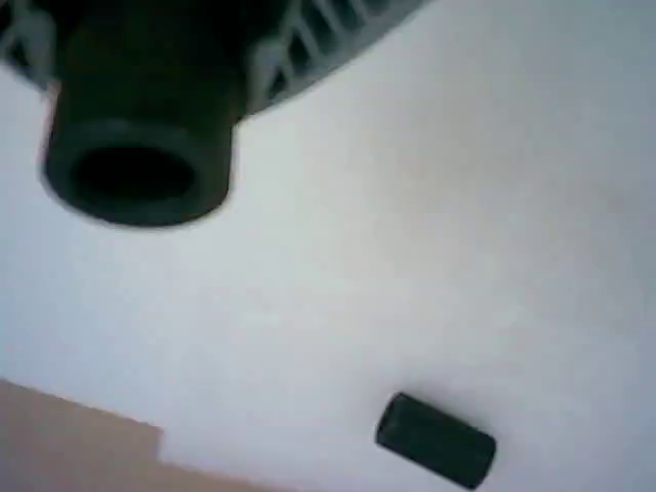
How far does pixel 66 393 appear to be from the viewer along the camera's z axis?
0.237m

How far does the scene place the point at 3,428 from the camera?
0.220 metres

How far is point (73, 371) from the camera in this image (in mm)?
243

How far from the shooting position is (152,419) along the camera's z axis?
0.780ft

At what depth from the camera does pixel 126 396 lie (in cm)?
24.1

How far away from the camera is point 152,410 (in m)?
0.240

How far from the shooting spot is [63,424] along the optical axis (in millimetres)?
228

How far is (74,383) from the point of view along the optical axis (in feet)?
0.786

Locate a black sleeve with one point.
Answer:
(138, 169)
